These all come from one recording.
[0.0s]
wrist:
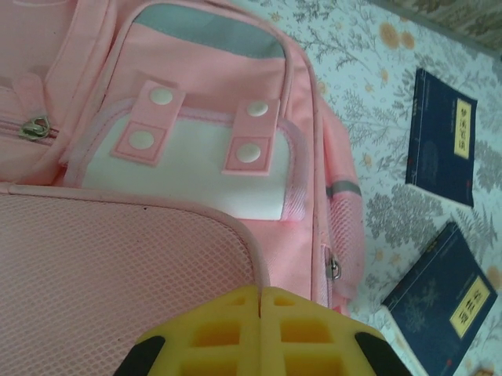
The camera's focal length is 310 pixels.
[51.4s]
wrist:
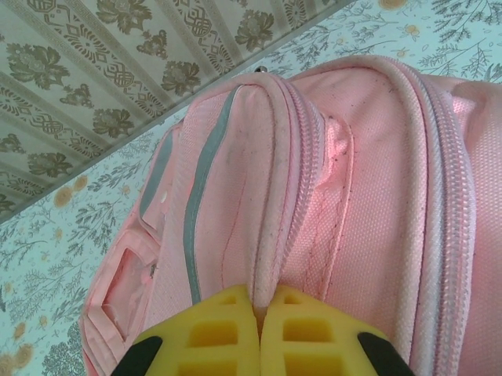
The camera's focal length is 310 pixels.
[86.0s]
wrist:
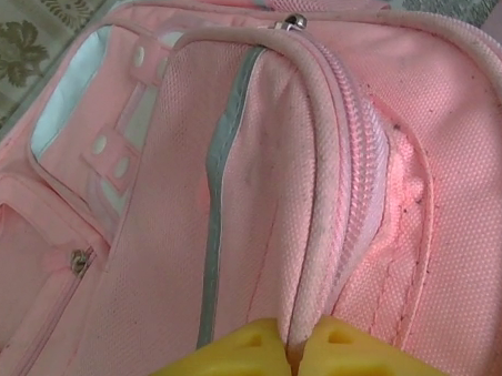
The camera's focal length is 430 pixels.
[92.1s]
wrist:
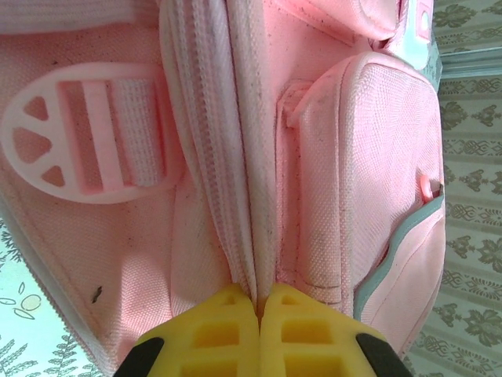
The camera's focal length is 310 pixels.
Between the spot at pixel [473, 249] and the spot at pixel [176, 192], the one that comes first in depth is the spot at pixel [176, 192].
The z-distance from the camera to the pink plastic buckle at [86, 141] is 8.5 cm.
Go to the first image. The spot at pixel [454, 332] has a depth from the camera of 40.1 cm.
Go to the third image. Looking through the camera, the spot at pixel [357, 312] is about 9.7 cm away.
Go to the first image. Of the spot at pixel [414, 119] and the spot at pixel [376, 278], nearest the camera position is the spot at pixel [376, 278].
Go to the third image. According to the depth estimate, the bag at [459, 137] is 10.7 cm from the camera.
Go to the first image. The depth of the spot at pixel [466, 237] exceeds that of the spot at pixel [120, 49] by 26.6 cm.
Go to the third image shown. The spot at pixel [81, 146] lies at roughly 27.9 cm from the camera.
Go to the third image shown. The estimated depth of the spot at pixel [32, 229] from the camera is 28.0 cm.
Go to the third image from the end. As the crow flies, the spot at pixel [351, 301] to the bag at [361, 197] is 3.4 cm.
